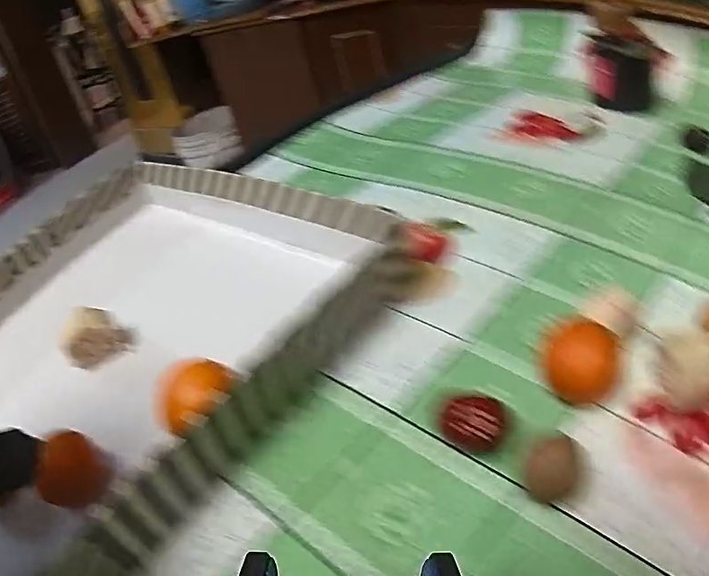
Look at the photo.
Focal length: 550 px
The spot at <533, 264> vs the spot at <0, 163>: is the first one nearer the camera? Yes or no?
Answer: yes
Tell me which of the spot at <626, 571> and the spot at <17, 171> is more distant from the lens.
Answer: the spot at <17, 171>
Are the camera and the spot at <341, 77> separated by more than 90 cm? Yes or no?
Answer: yes
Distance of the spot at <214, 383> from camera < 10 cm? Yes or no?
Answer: no
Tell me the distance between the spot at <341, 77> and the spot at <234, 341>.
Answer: approximately 134.0 cm
